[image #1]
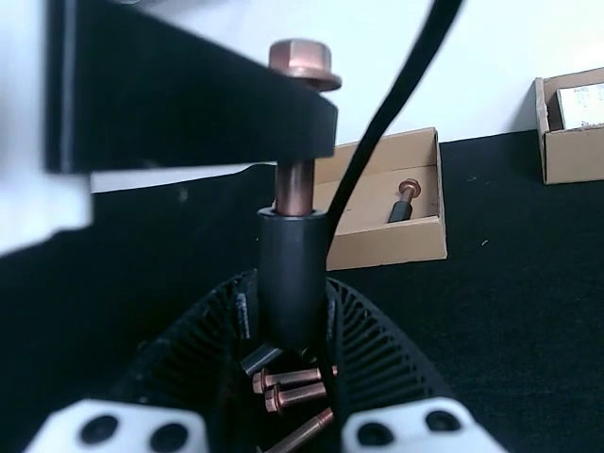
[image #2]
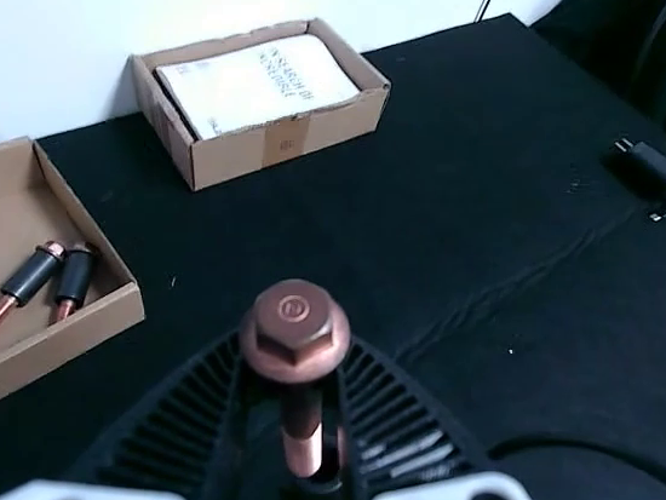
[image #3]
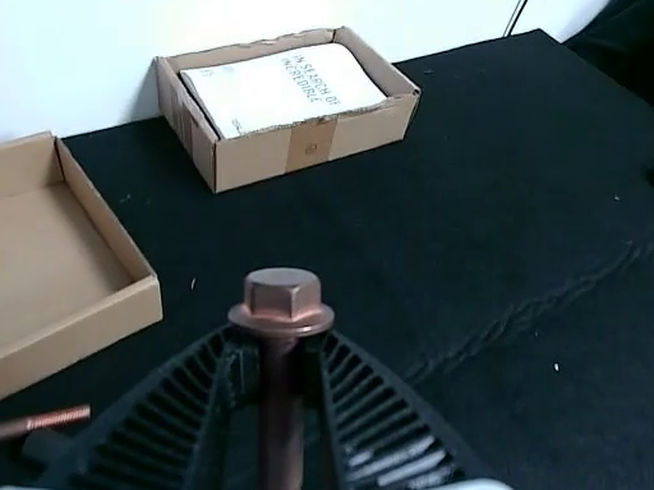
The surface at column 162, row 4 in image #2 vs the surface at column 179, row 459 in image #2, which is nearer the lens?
The surface at column 179, row 459 in image #2.
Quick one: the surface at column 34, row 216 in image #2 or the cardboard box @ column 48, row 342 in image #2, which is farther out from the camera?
The surface at column 34, row 216 in image #2.
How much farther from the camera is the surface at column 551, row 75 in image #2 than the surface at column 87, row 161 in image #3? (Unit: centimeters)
17.4 centimeters.
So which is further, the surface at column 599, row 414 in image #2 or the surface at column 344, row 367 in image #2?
The surface at column 599, row 414 in image #2.
